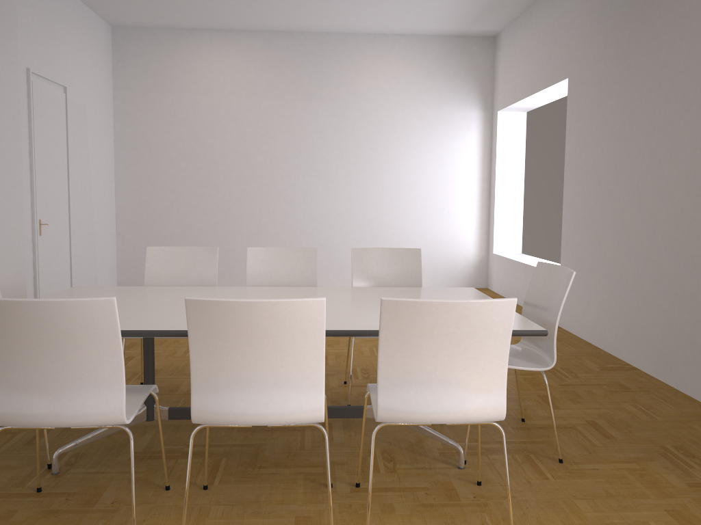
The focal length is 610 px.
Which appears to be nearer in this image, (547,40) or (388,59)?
(547,40)

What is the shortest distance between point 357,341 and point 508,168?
4098 mm

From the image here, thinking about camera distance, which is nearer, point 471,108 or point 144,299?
point 144,299

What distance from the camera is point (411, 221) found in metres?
8.52

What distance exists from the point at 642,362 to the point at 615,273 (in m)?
0.78

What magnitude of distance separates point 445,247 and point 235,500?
21.0 ft

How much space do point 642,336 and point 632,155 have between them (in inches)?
54.7

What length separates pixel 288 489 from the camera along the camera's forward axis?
2.64 meters

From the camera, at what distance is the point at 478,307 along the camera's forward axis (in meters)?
2.06

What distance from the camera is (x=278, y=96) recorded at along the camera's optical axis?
27.1 feet

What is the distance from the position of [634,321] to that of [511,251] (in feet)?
12.4

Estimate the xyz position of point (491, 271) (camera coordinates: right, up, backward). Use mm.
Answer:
(1968, -296, -8449)

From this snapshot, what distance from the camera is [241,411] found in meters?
2.12

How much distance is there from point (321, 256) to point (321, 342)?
6.38 metres

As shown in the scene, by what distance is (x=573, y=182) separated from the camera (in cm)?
578

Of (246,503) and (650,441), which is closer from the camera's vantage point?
(246,503)

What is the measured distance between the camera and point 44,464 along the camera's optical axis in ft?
9.35

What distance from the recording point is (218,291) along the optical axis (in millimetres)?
3468

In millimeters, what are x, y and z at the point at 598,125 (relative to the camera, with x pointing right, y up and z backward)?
(2152, 1080, -5264)

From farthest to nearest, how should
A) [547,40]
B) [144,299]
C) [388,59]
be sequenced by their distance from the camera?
[388,59], [547,40], [144,299]

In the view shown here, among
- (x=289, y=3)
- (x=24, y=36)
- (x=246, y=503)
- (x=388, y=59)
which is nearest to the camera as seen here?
(x=246, y=503)

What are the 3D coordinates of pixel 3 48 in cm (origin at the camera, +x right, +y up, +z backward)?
(-286, 166, -500)

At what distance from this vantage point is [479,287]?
8.66m
